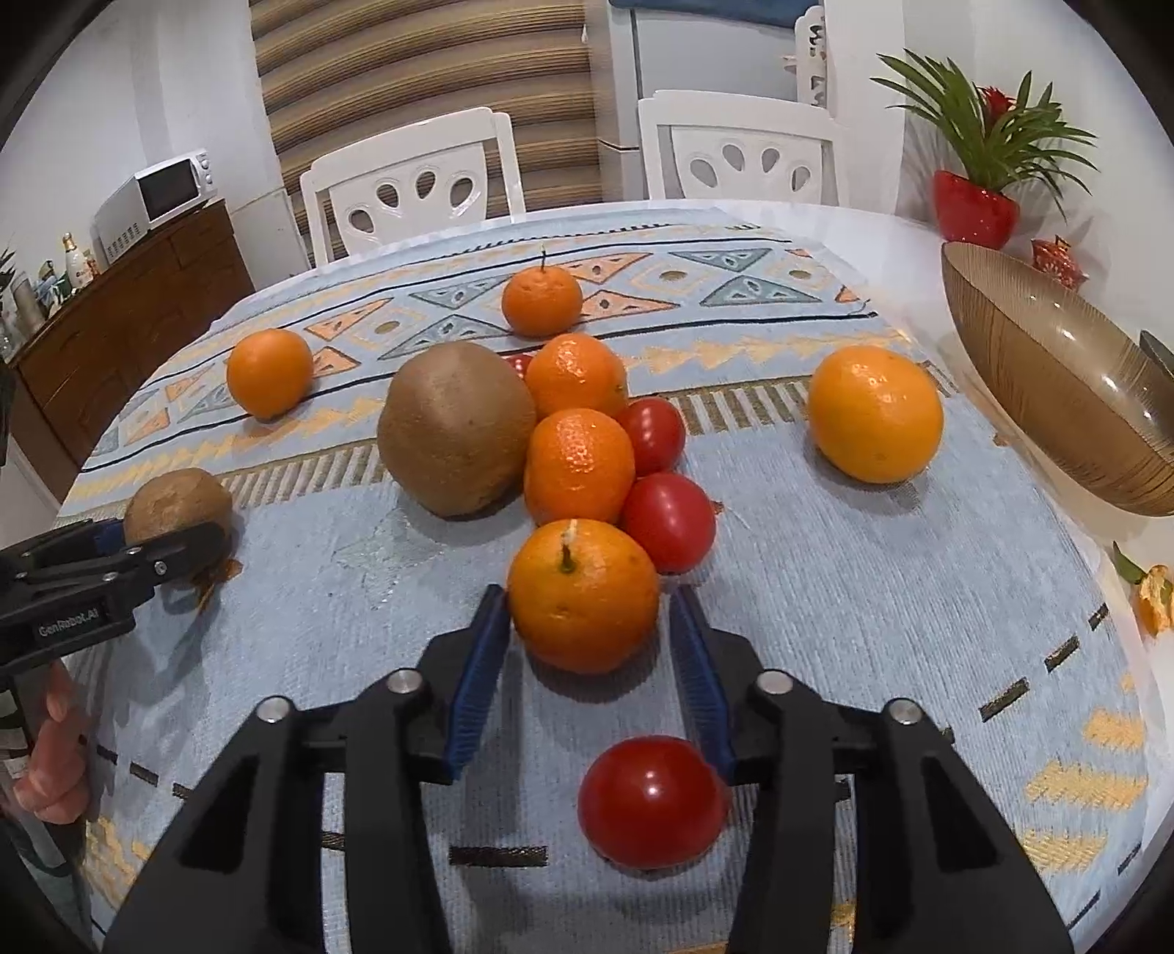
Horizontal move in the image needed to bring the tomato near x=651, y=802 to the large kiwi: left.
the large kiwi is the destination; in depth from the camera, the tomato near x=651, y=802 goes farther
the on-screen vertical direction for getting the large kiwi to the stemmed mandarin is down
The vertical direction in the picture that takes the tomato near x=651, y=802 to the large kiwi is up.
